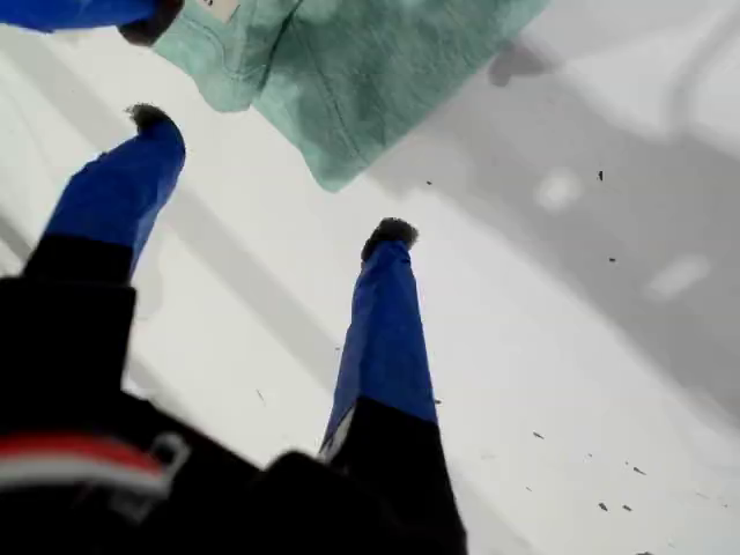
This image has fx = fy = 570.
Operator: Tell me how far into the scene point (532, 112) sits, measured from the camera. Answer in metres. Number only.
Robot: 0.162
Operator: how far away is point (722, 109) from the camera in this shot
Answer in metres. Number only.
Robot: 0.138
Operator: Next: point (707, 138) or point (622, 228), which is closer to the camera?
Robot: point (707, 138)
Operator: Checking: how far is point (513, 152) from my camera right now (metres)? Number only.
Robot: 0.169
